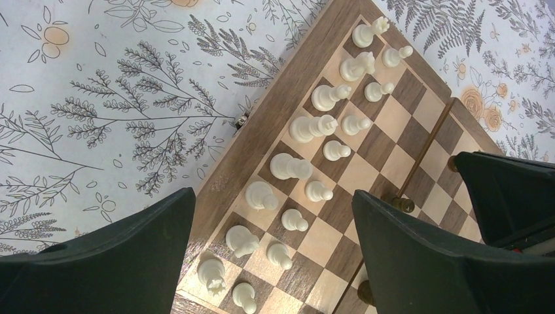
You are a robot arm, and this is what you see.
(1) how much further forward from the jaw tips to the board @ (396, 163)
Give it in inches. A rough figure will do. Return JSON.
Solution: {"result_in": 3}
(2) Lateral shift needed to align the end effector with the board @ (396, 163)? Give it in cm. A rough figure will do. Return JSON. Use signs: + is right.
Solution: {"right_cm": 10}
